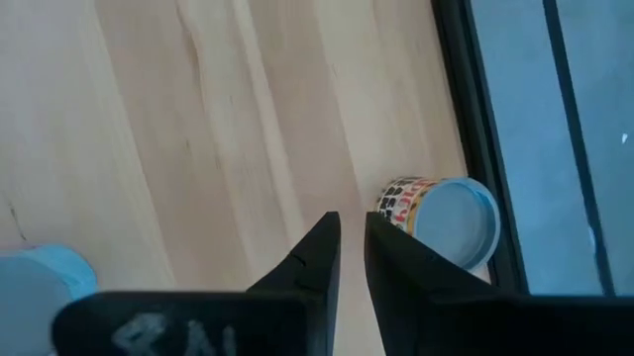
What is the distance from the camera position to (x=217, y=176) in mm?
221

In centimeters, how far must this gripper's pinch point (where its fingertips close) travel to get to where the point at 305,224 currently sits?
13.1

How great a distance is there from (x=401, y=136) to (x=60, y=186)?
23.6 centimetres

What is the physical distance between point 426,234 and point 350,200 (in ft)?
0.213

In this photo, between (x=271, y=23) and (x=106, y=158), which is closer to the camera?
(x=106, y=158)

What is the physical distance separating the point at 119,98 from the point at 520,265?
0.333 meters

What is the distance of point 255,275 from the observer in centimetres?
22.9

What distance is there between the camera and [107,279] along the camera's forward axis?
20.4 cm

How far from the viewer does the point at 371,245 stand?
8.8 centimetres

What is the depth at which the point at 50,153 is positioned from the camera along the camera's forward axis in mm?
195

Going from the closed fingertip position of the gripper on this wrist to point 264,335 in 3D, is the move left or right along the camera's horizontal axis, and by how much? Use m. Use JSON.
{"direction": "left", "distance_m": 0.017}

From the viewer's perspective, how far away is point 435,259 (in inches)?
2.89

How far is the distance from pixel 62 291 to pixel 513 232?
0.320 metres

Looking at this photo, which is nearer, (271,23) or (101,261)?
(101,261)

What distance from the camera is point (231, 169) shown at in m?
0.223

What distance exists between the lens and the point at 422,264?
2.82 inches

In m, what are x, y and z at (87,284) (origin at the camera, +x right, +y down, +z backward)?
(-0.140, 0.065, -0.192)

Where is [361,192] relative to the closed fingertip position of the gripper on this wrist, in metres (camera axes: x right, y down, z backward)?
(0.022, -0.007, -0.140)

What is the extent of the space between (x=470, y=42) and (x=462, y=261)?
0.174 m

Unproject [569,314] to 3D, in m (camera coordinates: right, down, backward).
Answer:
(0.027, 0.015, -0.035)

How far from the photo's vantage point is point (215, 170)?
221 mm

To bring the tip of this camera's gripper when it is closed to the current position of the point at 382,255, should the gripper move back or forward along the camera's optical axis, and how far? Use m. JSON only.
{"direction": "back", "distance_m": 0.031}

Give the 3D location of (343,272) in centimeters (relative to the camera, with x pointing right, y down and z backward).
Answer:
(1.8, 7.3, -24.6)
